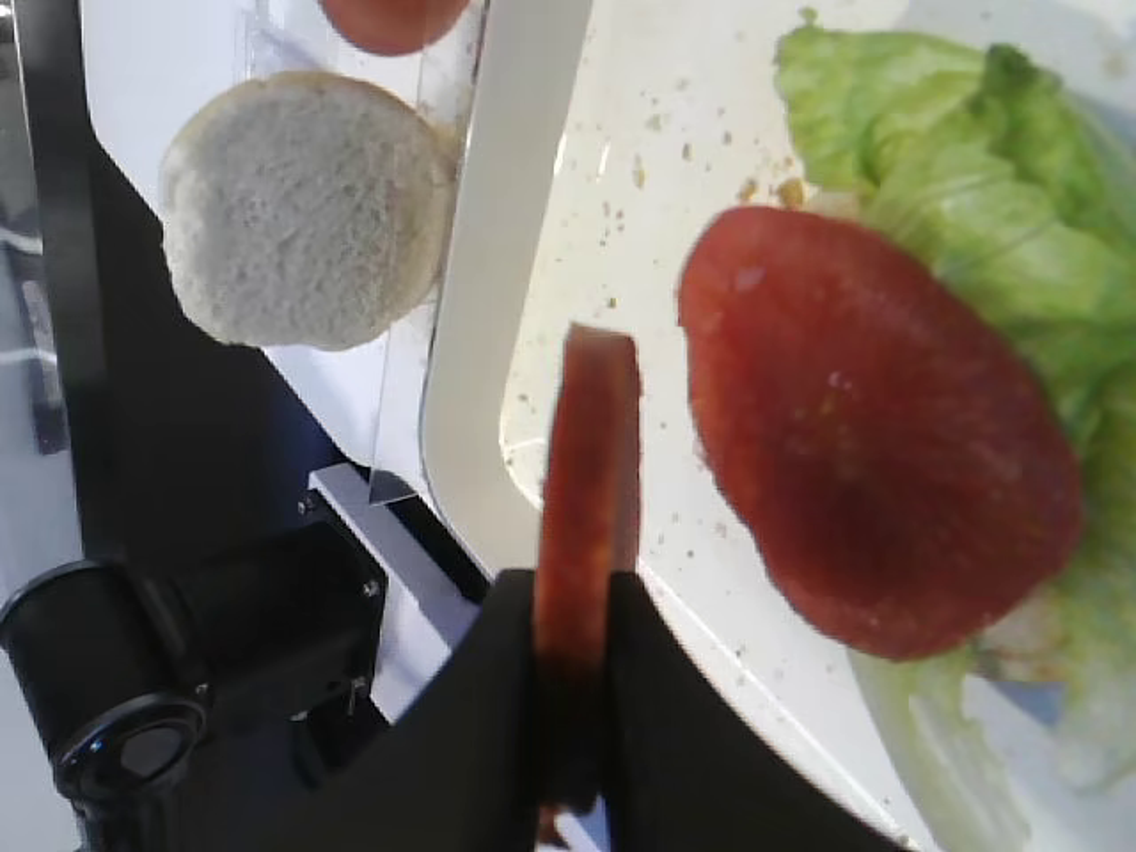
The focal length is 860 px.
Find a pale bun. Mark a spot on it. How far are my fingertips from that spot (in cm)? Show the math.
Where the fingertips would meet: at (571, 638), depth: about 11.9 cm
Pale bun: at (306, 208), depth: about 24.3 cm
Forward = object depth - fingertip depth = 24.3 - 11.9 = 12.4 cm
Right of the fingertips: about -7.4 cm
Down from the fingertips: about -8.6 cm
Straight-line distance = sqrt(forward^2 + right^2 + down^2) = sqrt(12.4^2 + (-7.4)^2 + (-8.6)^2) = 16.8 cm
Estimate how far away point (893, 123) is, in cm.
13.6
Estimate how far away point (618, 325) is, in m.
0.23
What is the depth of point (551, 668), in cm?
9.6
